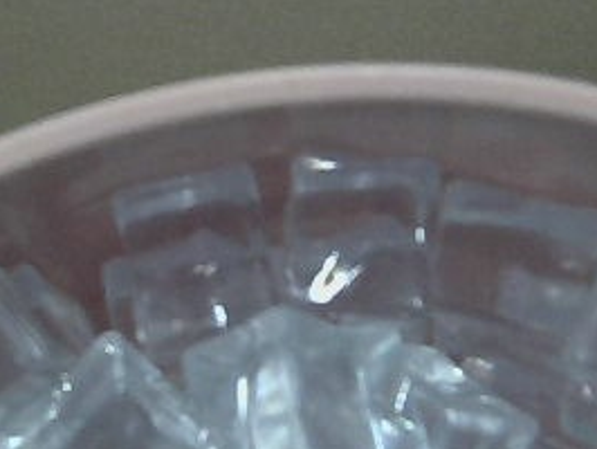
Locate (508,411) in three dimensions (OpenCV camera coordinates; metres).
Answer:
(0.030, 0.027, 0.154)

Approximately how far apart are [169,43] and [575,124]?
0.267 feet

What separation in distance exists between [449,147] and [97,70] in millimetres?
77

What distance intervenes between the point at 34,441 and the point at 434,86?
0.103 metres

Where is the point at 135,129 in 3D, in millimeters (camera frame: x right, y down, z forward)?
(-24, -14, 151)

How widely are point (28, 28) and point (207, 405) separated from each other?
0.285 feet

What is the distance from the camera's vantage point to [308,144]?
148 mm

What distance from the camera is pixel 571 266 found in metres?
0.153

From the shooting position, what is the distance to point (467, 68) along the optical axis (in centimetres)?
20.4

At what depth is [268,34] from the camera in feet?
0.649

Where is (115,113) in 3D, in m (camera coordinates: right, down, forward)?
(-0.027, -0.016, 0.151)

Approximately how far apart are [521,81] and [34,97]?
9.4cm

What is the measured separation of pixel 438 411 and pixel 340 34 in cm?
8.0

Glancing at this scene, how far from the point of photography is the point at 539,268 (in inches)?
6.01

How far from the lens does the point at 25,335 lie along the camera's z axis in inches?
5.56

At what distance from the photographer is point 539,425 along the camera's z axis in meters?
0.159

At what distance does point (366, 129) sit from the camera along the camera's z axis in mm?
147

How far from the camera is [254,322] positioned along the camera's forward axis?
146 millimetres
